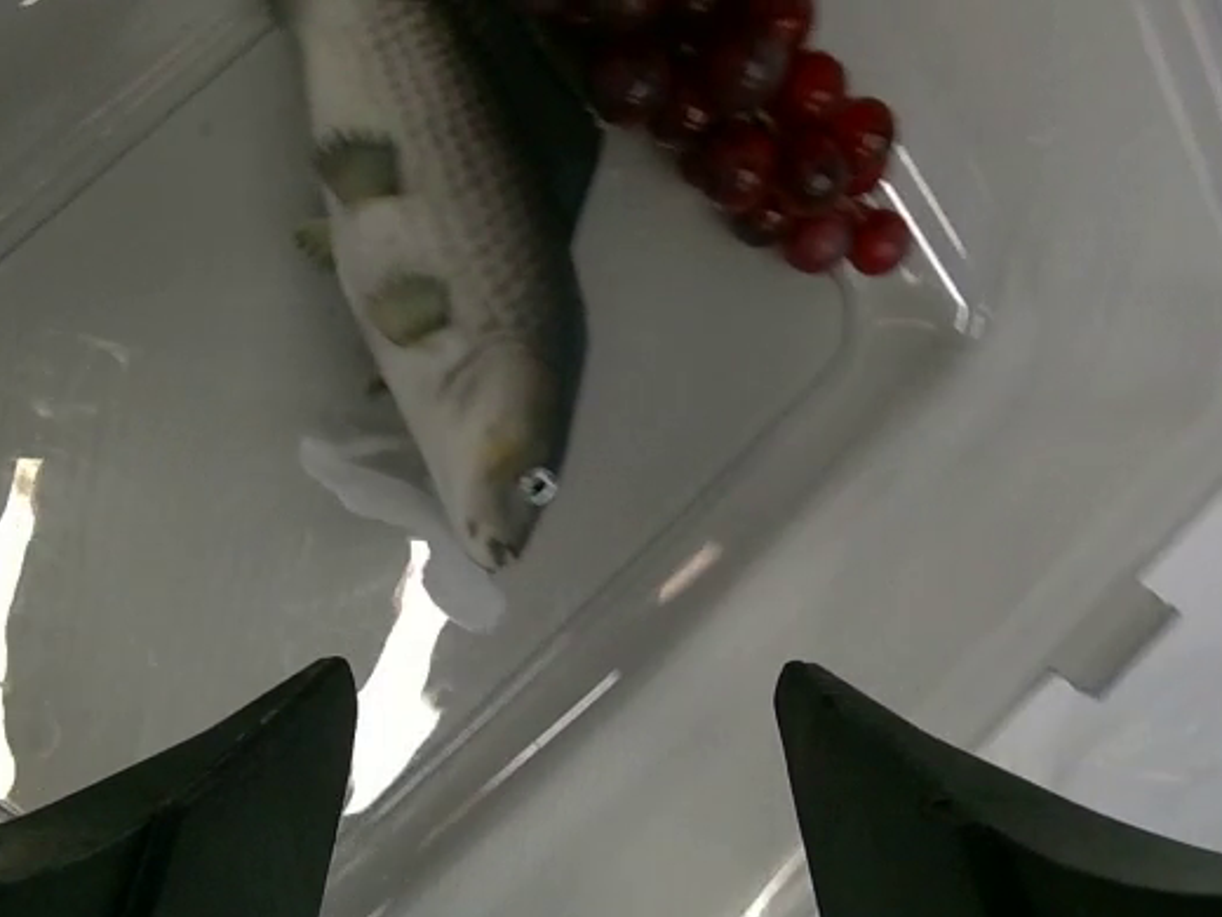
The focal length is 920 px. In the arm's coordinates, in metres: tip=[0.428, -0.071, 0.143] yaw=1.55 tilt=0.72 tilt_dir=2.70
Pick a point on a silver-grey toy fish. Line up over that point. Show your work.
Silver-grey toy fish: at (452, 278)
Where the gripper would land: (425, 540)
Offset right in the image ≈ 0.000 m
Offset up in the image ≈ 0.071 m
Image right, in the arm's axes = (cos(yaw), sin(yaw)) = (cos(1.55), sin(1.55)) = (0.021, 1.000)
Image up, in the arm's axes = (-sin(yaw), cos(yaw)) = (-1.000, 0.021)
Move = offset right × image right + offset up × image up = 0.000 × (0.021, 1.000) + 0.071 × (-1.000, 0.021) = (-0.071, 0.001) m
New position = tip + move = (0.428, -0.071) + (-0.071, 0.001) = (0.357, -0.070) m
Length of the move = √((-0.071)² + 0.001²) = 0.071 m
Lined up before moving (within 0.02 m)? 0.071 ≥ 0.02, so no
